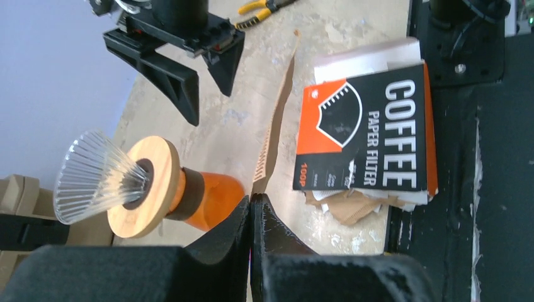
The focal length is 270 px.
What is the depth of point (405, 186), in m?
0.23
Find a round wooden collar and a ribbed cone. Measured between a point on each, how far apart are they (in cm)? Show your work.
Round wooden collar: at (132, 223), depth: about 28.8 cm
Ribbed cone: at (101, 182), depth: about 29.6 cm
Difference across the image: about 5.8 cm
Depth difference = 29.6 - 28.8 = 0.8 cm
Distance = sqrt(difference across the image^2 + depth difference^2) = sqrt(5.8^2 + 0.8^2) = 5.9 cm
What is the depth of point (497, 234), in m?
0.23
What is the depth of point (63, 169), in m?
0.29
